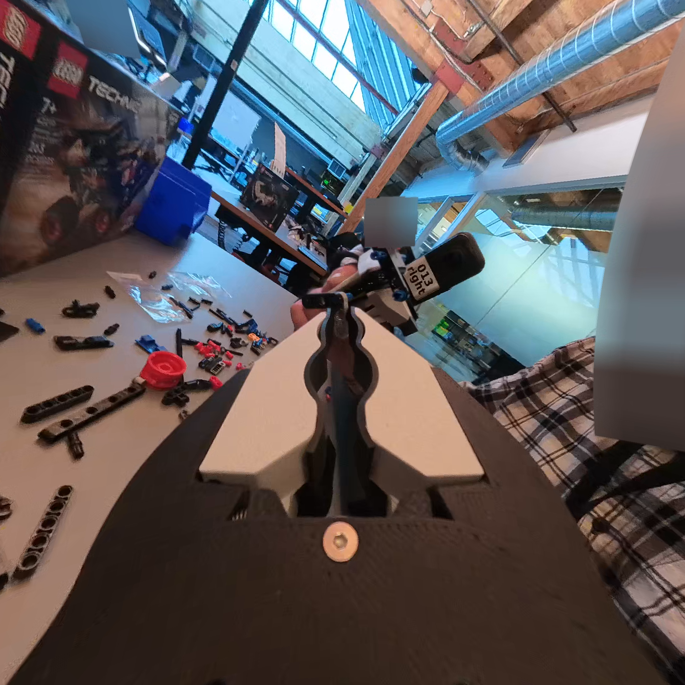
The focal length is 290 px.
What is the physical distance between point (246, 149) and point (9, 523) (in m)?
6.015

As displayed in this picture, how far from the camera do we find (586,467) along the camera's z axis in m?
0.282

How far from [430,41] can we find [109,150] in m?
4.568

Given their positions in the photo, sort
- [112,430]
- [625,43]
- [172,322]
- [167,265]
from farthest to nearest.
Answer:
[625,43], [167,265], [172,322], [112,430]

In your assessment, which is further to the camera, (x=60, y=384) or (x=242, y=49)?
(x=242, y=49)

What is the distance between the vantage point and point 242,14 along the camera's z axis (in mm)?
4443

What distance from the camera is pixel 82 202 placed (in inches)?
11.18

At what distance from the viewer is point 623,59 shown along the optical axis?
2.473m

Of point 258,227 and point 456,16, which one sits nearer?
point 258,227

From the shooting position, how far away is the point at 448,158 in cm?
427.3

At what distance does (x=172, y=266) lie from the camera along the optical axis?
0.440 m

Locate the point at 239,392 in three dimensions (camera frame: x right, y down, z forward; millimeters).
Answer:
(-30, 15, 85)

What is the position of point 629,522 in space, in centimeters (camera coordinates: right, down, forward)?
(23.3, 14.7, 23.4)

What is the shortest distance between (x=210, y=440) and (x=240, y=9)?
6.940 metres

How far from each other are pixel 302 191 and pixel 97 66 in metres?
2.805

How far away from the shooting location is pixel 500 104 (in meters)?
2.658

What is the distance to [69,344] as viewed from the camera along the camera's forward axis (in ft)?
0.730

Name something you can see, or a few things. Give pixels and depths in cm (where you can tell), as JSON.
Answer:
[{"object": "clear bag", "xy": [158, 300]}, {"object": "grey table", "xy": [229, 267], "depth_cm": 59.1}, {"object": "red wheel hub", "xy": [163, 368], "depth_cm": 25.2}]
